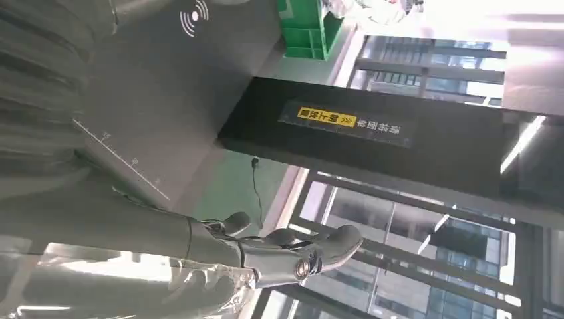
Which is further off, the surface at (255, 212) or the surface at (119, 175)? The surface at (255, 212)
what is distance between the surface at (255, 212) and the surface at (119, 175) 18.2 in
